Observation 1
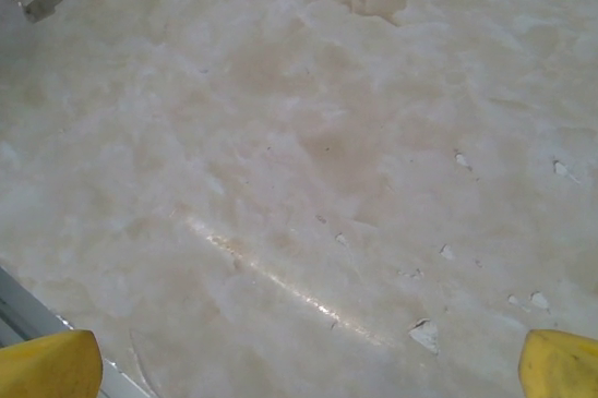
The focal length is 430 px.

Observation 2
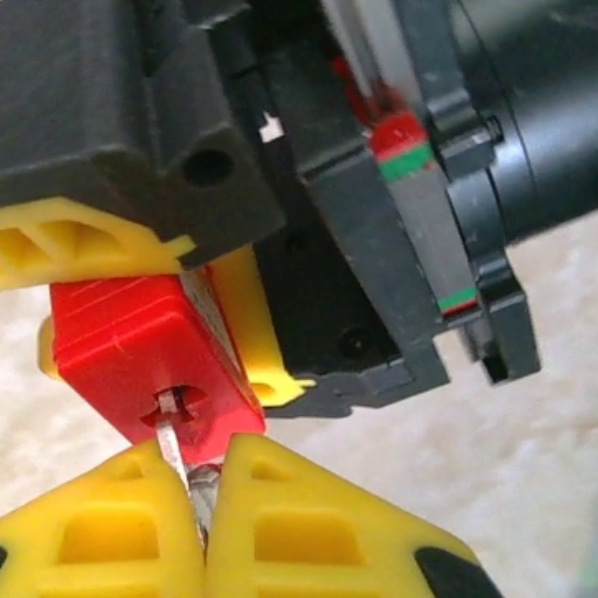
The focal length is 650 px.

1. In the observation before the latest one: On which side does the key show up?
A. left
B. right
A
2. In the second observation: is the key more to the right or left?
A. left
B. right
A
